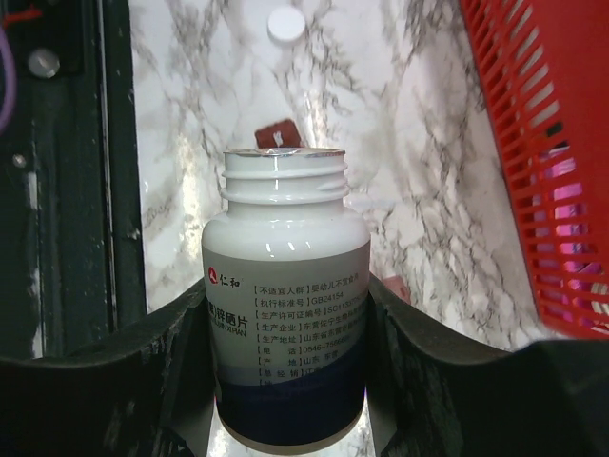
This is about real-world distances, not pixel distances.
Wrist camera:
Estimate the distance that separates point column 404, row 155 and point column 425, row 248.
9.5 centimetres

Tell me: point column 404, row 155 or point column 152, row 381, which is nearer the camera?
Point column 152, row 381

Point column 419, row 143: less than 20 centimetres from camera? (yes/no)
No

